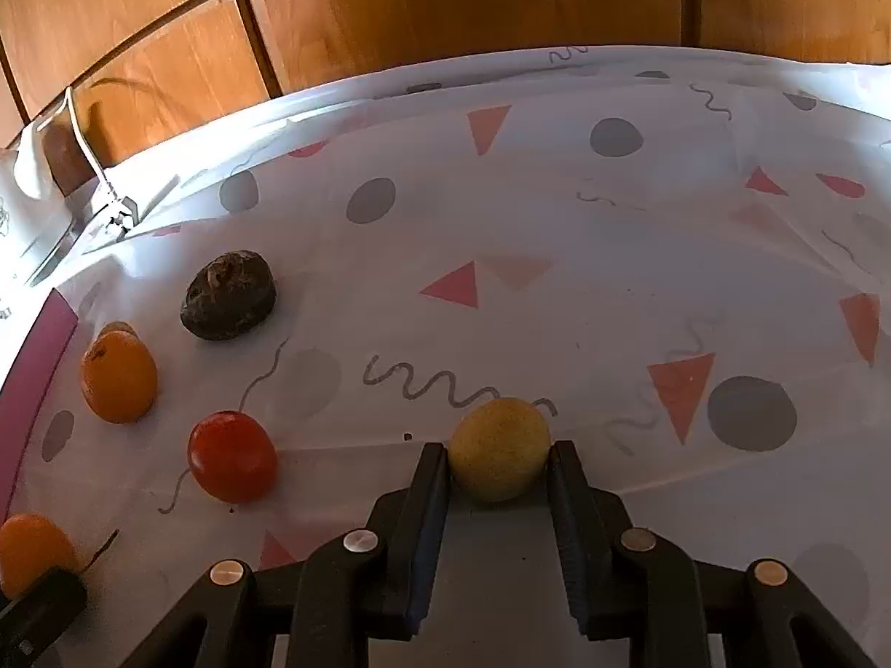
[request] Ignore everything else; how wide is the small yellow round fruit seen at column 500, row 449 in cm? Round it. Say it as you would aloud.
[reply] Three centimetres
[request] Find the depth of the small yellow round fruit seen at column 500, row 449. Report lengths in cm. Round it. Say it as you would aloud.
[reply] Eleven centimetres
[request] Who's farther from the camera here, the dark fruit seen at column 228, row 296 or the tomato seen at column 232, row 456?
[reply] The dark fruit
